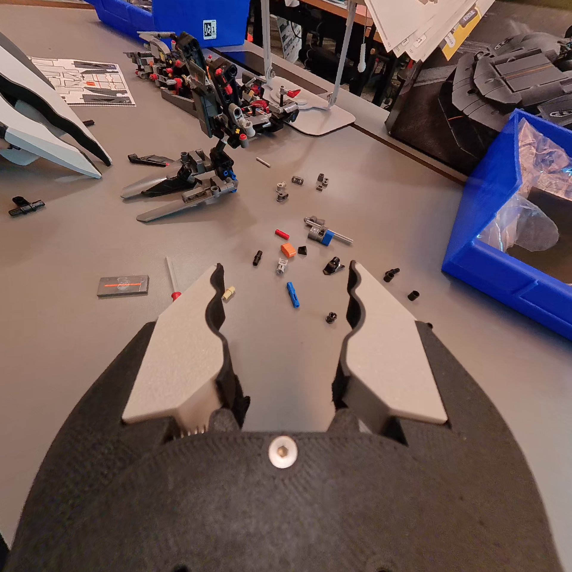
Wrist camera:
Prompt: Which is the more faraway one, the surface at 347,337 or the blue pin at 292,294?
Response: blue pin at 292,294

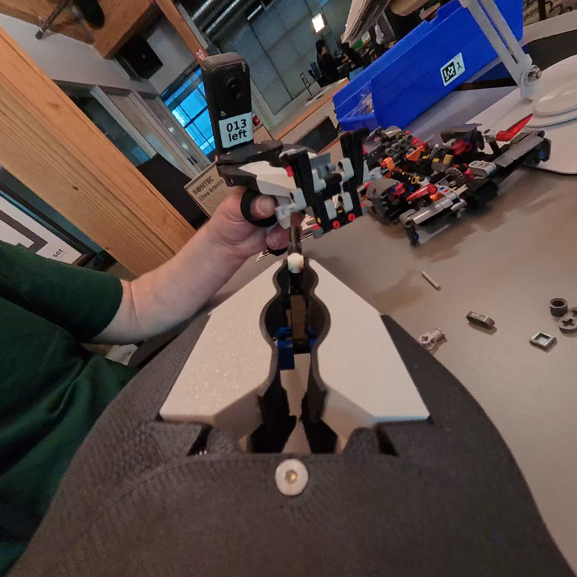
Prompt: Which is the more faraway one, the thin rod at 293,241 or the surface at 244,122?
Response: surface at 244,122

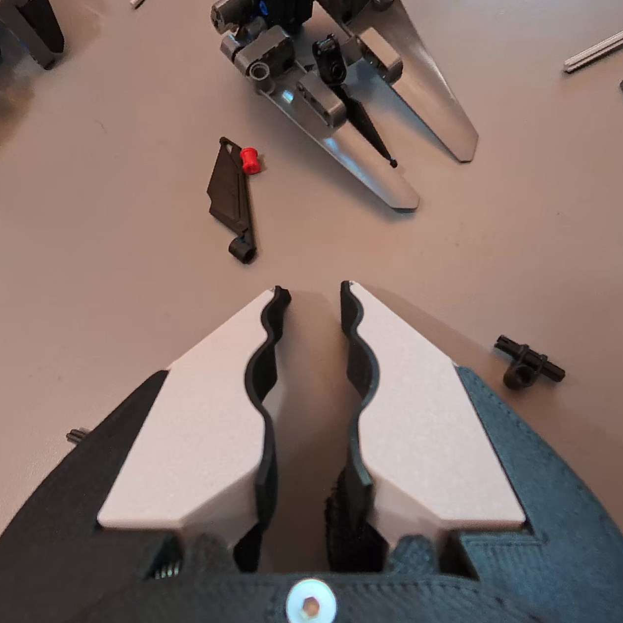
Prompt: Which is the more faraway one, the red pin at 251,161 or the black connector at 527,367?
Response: red pin

